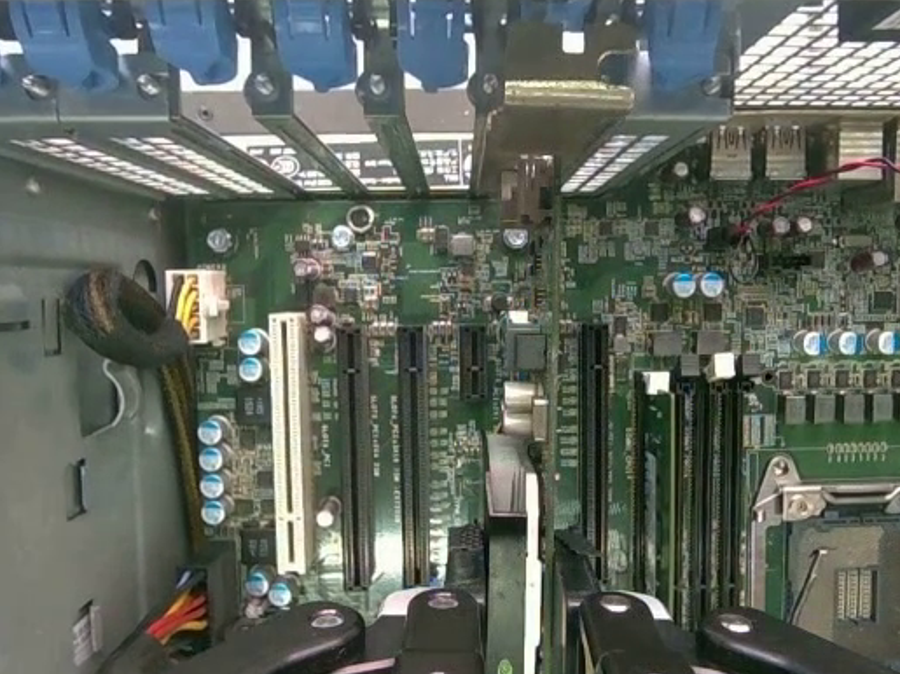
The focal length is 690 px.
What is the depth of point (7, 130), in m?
0.13
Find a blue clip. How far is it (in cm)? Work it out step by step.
Pixel: (320, 39)
Opposite edges: (278, 47), (353, 39)
Size in the image = √((353 - 278)² + (47 - 39)²) = 75 px
Real size ≈ 1.2 cm
Depth = focal length · real size / size in the image = 690 · 1.2 / 75 = 11.0 cm
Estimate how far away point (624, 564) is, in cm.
24.1
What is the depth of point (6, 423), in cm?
15.1
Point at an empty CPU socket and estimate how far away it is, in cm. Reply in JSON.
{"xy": [853, 563], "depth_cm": 24.4}
